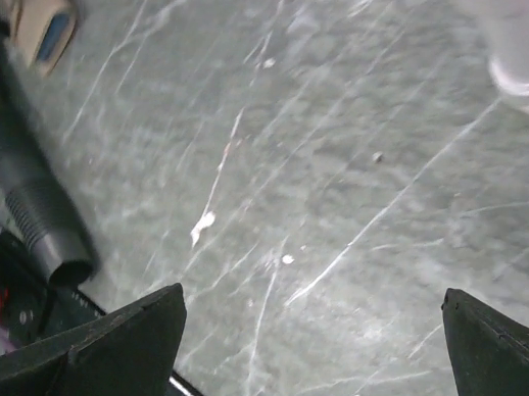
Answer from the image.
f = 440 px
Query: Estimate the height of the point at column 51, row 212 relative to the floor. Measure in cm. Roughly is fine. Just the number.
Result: 3
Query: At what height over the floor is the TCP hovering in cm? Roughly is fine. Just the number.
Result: 14
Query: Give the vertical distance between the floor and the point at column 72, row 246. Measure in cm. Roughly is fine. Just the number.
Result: 3
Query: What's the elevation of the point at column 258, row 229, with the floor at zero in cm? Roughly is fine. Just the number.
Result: 0
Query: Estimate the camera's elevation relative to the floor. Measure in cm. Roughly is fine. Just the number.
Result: 27
